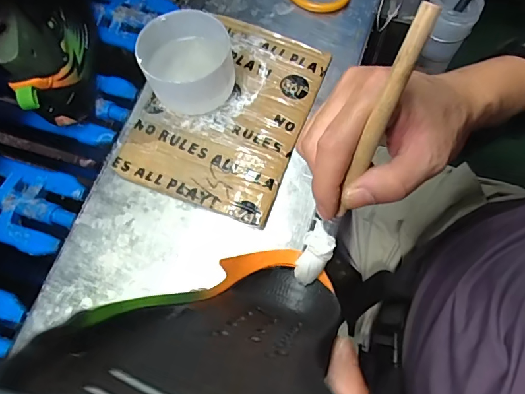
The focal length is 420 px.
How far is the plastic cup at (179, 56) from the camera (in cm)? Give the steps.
Edge pixels: (185, 9), (185, 115)
Physical size parallel to the image plane ≈ 11.4 cm
Size in pixels = 115 - 9 = 106 px
Depth = focal length * physical size / size in pixels = 420 * 11.4 / 106 = 45.2 cm
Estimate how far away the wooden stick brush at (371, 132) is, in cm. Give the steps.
Edge pixels: (428, 2), (302, 283)
Physical size parallel to the image plane ≈ 17.6 cm
Size in pixels = sqrt((428 - 302)^2 + (283 - 2)^2) = 308 px
Depth = focal length * physical size / size in pixels = 420 * 17.6 / 308 = 24.0 cm
